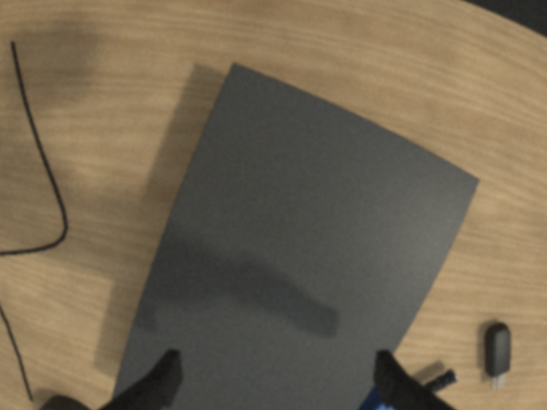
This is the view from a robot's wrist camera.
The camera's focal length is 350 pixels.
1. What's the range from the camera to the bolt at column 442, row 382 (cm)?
19.6cm
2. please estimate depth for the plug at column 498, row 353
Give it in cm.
19.3cm
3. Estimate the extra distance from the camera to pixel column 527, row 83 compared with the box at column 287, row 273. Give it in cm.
2.7cm
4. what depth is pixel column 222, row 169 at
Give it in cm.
15.5cm
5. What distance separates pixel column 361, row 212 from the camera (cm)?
15.6cm
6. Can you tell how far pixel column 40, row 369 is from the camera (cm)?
22.0cm
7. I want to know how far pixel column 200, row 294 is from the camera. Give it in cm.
16.2cm
